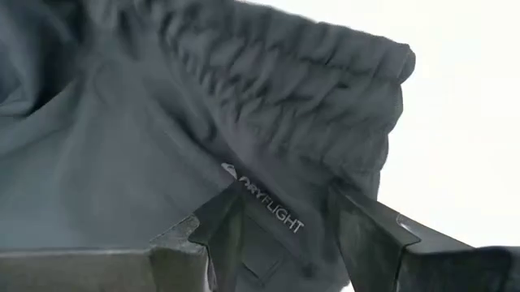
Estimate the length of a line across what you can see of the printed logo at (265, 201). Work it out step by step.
Real size ≈ 4.8 cm
Opposite edges: (222, 164), (299, 229)
Size in the image = √((299 − 222)² + (229 − 164)²) = 101 px
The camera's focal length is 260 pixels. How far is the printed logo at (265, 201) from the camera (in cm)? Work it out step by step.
Depth = focal length × real size / size in the image = 260 × 4.8 / 101 = 12.4 cm
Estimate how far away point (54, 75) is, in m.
0.166
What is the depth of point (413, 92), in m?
0.146
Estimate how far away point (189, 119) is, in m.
0.141
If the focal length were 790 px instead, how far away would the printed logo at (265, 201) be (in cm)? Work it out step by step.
Depth = focal length × real size / size in the image = 790 × 4.8 / 101 = 37.5 cm
